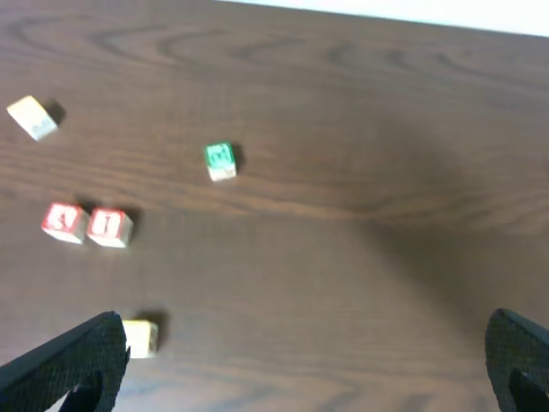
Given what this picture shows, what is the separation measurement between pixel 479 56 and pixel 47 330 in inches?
26.38

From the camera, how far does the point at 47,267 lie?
1.323 feet

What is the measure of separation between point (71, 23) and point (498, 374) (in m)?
0.64

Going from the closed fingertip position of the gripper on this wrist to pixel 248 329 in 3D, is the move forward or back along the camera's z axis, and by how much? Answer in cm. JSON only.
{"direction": "forward", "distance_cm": 29.1}

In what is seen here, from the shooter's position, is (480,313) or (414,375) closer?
(414,375)

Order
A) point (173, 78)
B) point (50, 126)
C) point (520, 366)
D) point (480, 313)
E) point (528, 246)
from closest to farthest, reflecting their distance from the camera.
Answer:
point (520, 366) < point (480, 313) < point (528, 246) < point (50, 126) < point (173, 78)

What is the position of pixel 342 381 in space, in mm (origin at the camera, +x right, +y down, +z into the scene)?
(69, 177, 369)

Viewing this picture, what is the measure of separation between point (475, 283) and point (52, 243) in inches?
18.59

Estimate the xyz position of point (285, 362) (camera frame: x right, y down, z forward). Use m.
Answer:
(0.011, 0.158, 0.374)

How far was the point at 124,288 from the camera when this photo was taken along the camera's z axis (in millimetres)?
397

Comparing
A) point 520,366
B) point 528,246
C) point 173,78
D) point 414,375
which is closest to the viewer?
point 520,366

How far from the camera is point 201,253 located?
41.4 cm

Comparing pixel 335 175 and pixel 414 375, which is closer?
pixel 414 375

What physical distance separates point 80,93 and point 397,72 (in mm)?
433

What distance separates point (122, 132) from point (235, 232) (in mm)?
192

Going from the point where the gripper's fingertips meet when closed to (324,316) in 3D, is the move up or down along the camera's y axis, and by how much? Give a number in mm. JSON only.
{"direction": "down", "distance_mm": 83}

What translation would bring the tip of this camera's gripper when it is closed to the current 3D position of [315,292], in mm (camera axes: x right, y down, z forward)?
(38, 59, 307)

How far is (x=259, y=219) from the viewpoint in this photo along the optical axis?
43.2 cm

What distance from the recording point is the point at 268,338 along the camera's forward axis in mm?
383

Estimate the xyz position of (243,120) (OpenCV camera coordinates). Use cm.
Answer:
(-4.0, -11.0, 48.4)

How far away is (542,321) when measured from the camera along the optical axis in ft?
1.31

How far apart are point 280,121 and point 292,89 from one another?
57 millimetres

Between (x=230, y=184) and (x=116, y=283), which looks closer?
(x=116, y=283)

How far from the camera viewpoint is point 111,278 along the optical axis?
40.1cm

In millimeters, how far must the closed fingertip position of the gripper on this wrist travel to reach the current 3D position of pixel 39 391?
55

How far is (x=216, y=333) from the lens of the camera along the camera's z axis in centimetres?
38.3

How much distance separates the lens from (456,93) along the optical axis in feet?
1.71
